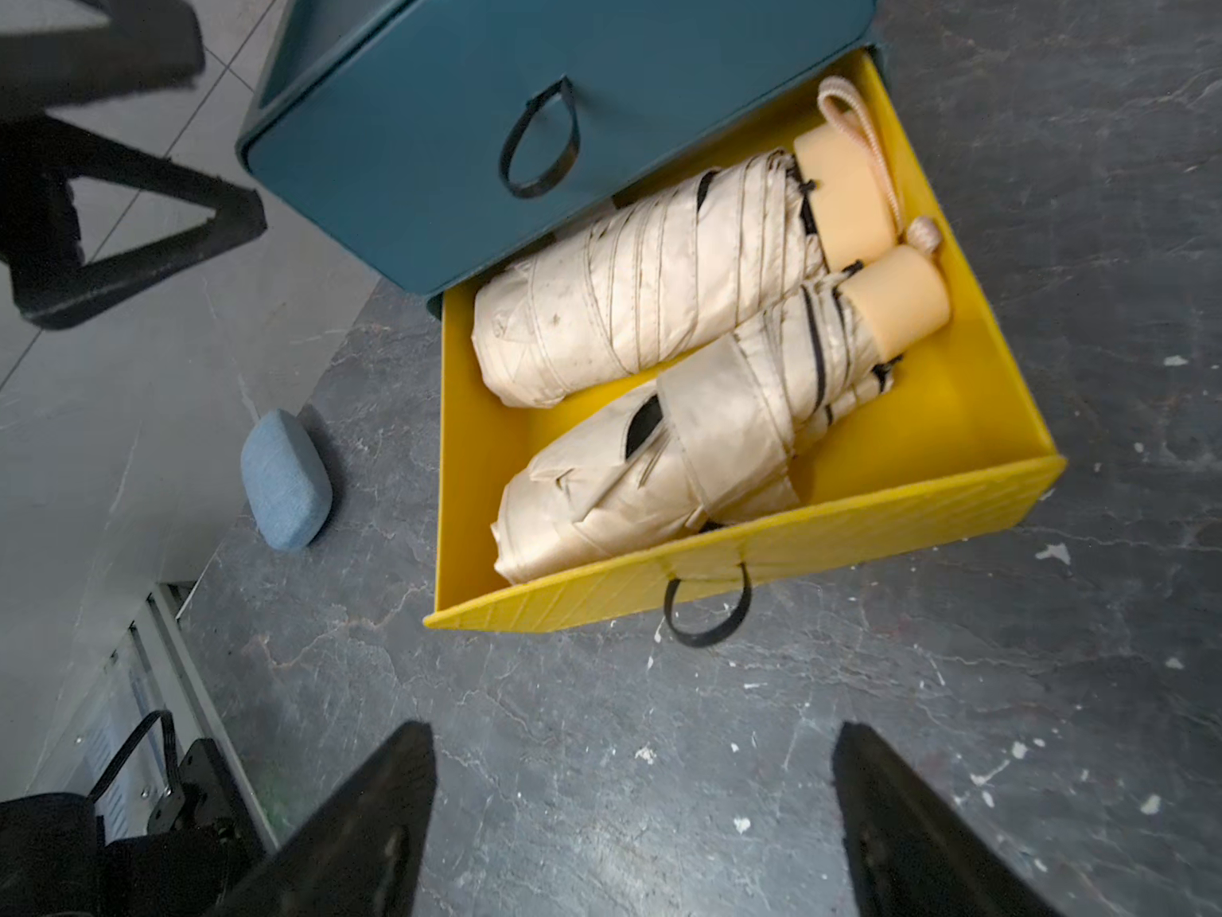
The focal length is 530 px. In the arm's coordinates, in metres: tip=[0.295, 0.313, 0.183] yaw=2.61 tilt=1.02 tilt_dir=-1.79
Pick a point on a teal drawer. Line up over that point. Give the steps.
Teal drawer: at (402, 153)
Spot straight below the gripper: (822, 745)
Error right in the picture ≈ -0.071 m
Error up in the picture ≈ 0.154 m
Picture right, in the arm's axes = (cos(yaw), sin(yaw)) = (cos(2.61), sin(2.61)) = (-0.862, 0.507)
Picture up, in the arm's axes = (-sin(yaw), cos(yaw)) = (-0.507, -0.862)
Move = error right × picture right + error up × picture up = -0.071 × (-0.862, 0.507) + 0.154 × (-0.507, -0.862) = (-0.017, -0.169) m
Goal = tip + move = (0.295, 0.313) + (-0.017, -0.169) = (0.278, 0.144) m
Distance to move = √((-0.017)² + (-0.169)²) = 0.170 m
Already lined up (within 0.02 m)? 0.170 ≥ 0.02, so no
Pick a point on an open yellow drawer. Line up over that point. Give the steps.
Open yellow drawer: at (813, 532)
Spot straight below the gripper: (822, 745)
Error right in the picture ≈ 0.027 m
Error up in the picture ≈ 0.047 m
Picture right, in the arm's axes = (cos(yaw), sin(yaw)) = (cos(2.61), sin(2.61)) = (-0.862, 0.507)
Picture up, in the arm's axes = (-sin(yaw), cos(yaw)) = (-0.507, -0.862)
Move = error right × picture right + error up × picture up = 0.027 × (-0.862, 0.507) + 0.047 × (-0.507, -0.862) = (-0.047, -0.027) m
Goal = tip + move = (0.295, 0.313) + (-0.047, -0.027) = (0.248, 0.286) m
Distance to move = √((-0.047)² + (-0.027)²) = 0.054 m
Already lined up (within 0.02 m)? 0.054 ≥ 0.02, so no
